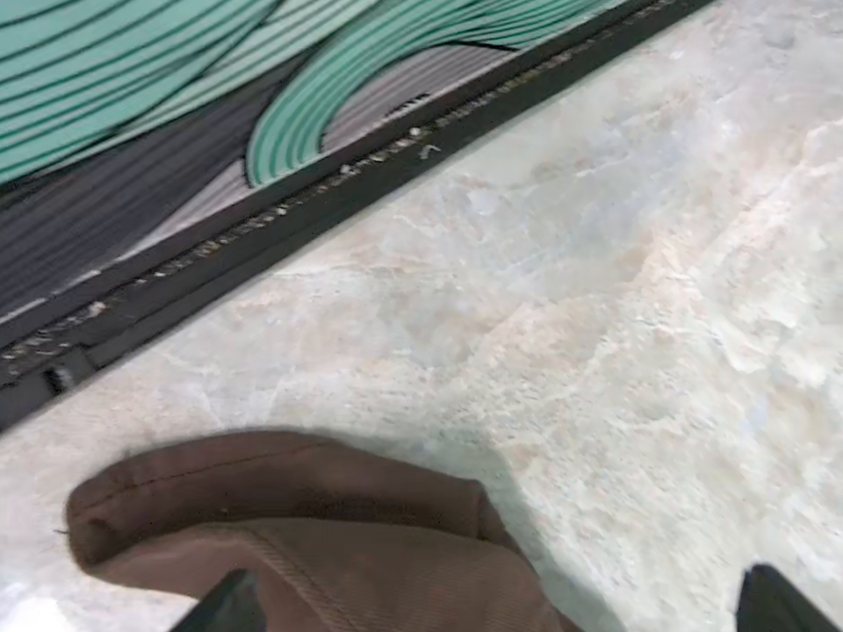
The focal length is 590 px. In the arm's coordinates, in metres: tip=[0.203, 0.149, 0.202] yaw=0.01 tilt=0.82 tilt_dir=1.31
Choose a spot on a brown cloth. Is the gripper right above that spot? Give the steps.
Brown cloth: at (399, 591)
Where the gripper would land: (378, 512)
Error right in the picture ~ 0.004 m
Error up in the picture ~ -0.021 m
Picture right, in the arm's axes = (cos(yaw), sin(yaw)) = (cos(0.01), sin(0.01)) = (1.000, 0.010)
Picture up, in the arm's axes = (-sin(yaw), cos(yaw)) = (-0.010, 1.000)
Move = error right * picture right + error up * picture up = 0.004 * (1.000, 0.010) + (-0.021) * (-0.010, 1.000) = (0.004, -0.021) m
Goal = tip + move = (0.203, 0.149) + (0.004, -0.021) = (0.207, 0.128) m
Length of the move = sqrt(0.004**2 + (-0.021)**2) = 0.021 m
Lined up (within 0.02 m)? 0.021 >= 0.02, so no
